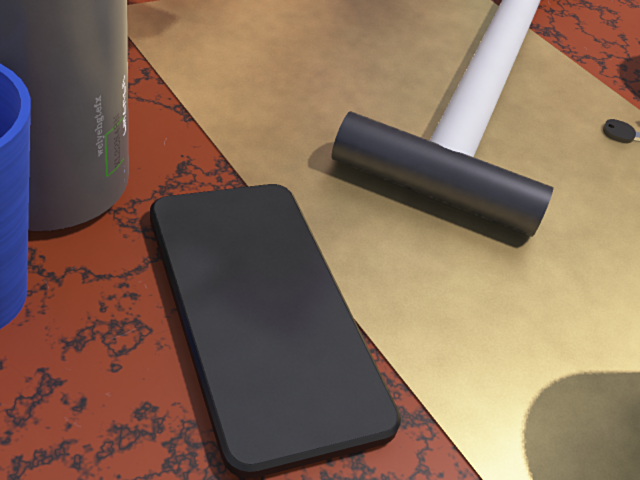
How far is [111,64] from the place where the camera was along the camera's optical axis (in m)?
0.300

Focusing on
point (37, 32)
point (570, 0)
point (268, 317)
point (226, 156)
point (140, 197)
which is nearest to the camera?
point (37, 32)

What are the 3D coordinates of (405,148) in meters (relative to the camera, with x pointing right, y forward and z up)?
(0.043, 0.384, 0.046)

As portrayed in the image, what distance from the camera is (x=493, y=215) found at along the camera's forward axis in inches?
15.04

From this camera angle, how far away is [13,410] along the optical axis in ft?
0.908

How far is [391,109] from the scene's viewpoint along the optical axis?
451mm

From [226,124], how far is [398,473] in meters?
0.213

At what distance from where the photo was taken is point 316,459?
27.8 centimetres

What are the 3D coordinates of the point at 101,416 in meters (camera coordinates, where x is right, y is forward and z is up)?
(-0.080, 0.281, -0.065)

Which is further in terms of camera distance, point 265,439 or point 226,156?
point 226,156

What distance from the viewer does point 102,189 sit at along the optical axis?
0.336 meters

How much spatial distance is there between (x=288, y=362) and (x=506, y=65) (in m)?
0.260

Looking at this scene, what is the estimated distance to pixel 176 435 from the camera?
0.920 feet

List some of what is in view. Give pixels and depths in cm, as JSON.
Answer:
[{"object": "hammer", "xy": [457, 138], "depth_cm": 39.7}, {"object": "key", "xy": [620, 131], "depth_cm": 47.0}]

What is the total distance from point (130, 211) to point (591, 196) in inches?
9.74

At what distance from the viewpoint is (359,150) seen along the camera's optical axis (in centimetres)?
38.9

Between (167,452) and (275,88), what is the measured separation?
239mm

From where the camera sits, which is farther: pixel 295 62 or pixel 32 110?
pixel 295 62
